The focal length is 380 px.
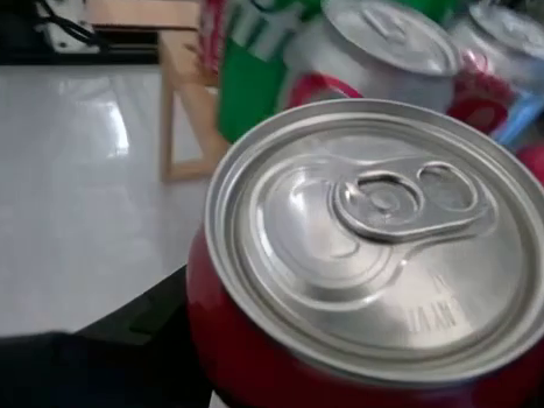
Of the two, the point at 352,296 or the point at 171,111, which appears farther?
the point at 171,111

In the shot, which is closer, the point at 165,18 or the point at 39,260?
the point at 39,260

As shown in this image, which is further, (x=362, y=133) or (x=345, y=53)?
(x=345, y=53)

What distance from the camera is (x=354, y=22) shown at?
0.130m

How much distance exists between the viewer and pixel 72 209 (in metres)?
0.390

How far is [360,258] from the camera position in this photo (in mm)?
64

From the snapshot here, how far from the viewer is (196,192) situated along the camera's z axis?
436mm

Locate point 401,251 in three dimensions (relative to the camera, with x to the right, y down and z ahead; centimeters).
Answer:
(2.3, 0.8, 6.5)

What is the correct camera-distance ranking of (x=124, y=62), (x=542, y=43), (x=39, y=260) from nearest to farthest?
(x=542, y=43)
(x=39, y=260)
(x=124, y=62)

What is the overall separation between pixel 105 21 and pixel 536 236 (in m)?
0.677

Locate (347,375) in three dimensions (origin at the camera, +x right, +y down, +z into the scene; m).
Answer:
(0.011, 0.025, 0.055)

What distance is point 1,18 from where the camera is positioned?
1.549 feet

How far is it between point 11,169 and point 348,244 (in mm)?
437

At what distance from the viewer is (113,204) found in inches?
15.89

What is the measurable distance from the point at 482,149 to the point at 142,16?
679 mm

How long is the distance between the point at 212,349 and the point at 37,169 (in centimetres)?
41.7

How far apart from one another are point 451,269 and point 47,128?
0.484 m

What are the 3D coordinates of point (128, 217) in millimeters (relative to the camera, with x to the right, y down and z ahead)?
(-143, 14, 398)

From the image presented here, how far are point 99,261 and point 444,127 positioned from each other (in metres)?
0.347

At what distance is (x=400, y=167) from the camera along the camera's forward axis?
76 millimetres

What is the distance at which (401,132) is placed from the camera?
8.4 cm

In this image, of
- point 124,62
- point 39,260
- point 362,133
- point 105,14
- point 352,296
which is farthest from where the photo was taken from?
point 105,14

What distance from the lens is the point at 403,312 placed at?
6.0 centimetres
